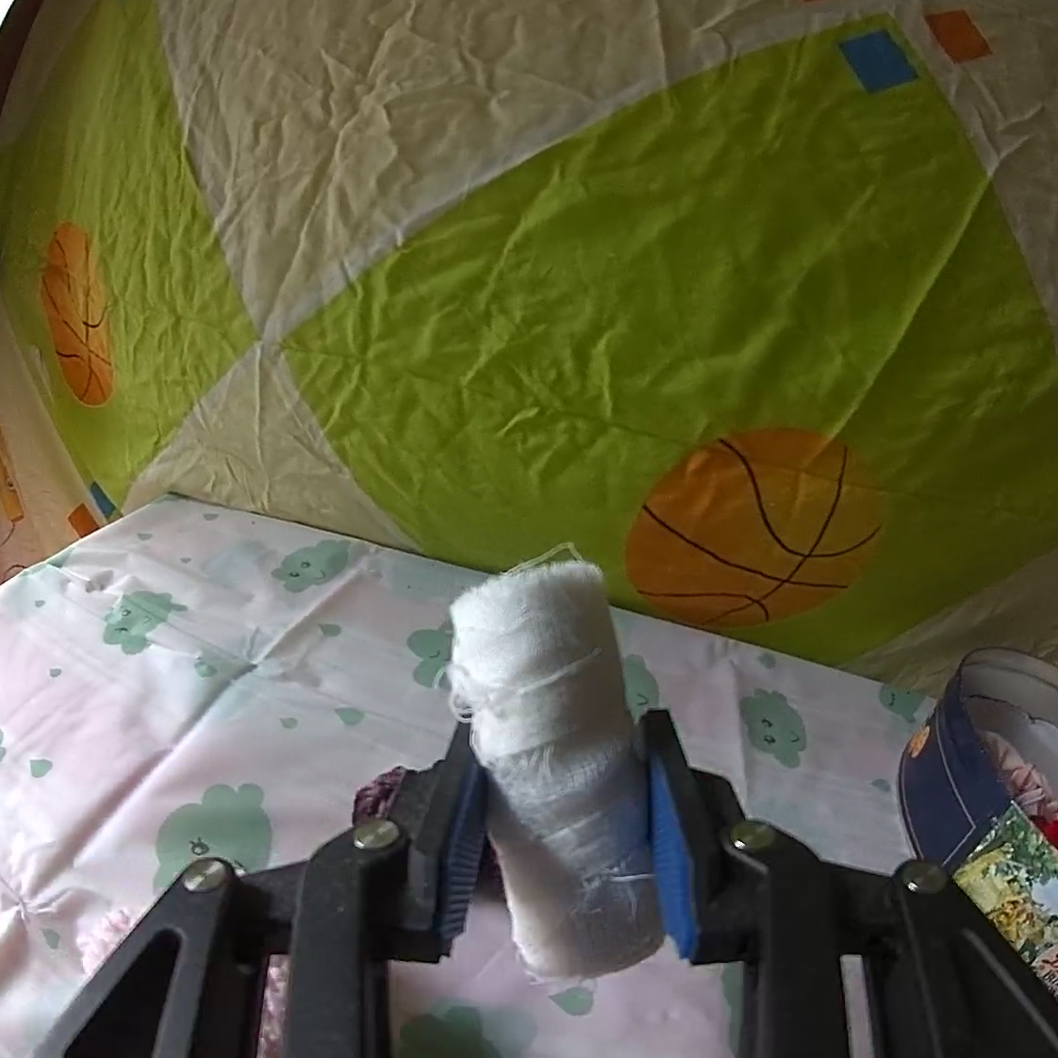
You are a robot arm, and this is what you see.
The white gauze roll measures 1.1 inches across.
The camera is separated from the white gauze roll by 3.8 inches.
